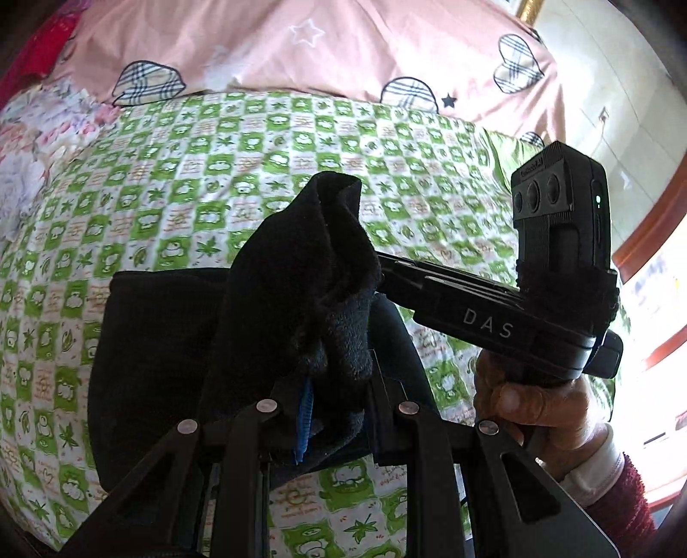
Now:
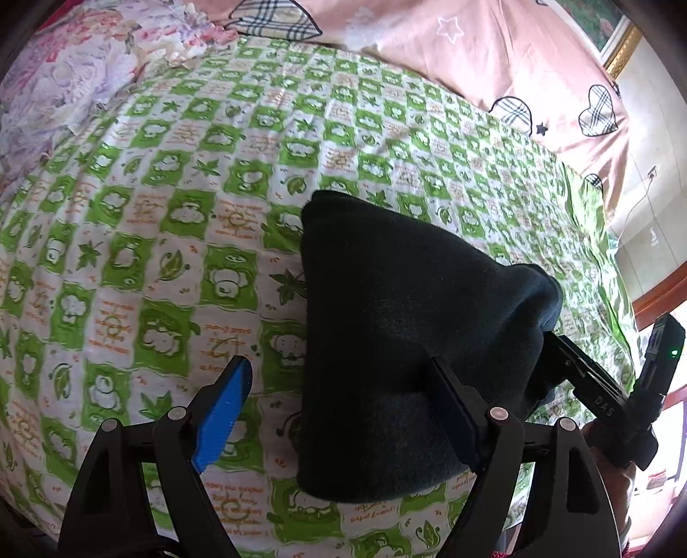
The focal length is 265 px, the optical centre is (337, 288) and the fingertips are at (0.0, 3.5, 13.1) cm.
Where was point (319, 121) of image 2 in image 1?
[168, 184]
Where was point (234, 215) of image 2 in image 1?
[98, 296]
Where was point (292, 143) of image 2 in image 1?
[143, 216]
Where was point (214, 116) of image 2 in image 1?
[92, 209]
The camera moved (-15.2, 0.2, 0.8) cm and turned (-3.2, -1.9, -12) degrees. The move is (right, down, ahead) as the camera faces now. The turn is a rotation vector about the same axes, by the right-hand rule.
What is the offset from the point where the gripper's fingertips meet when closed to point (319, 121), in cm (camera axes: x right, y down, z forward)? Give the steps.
In image 1: (168, 184)
Lens distortion: too large to triangulate
Estimated depth ≈ 25.9 cm
Right of the camera ≈ -2.1 cm
Down from the camera ≈ -19.1 cm
From the fingertips = (right, down, depth) - fingertips = (-2.1, -19.1, 25.9) - (0.0, 3.5, 13.1) = (-2.1, -22.6, 12.8) cm
Between the fingers? no
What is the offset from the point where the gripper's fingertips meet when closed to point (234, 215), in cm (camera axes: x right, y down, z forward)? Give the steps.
In image 1: (98, 296)
Lens distortion: too large to triangulate
Estimated depth ≈ 18.3 cm
Right of the camera ≈ -7.7 cm
Down from the camera ≈ -5.4 cm
From the fingertips = (right, down, depth) - fingertips = (-7.7, -5.4, 18.3) - (0.0, 3.5, 13.1) = (-7.7, -8.9, 5.2) cm
Between the fingers? no
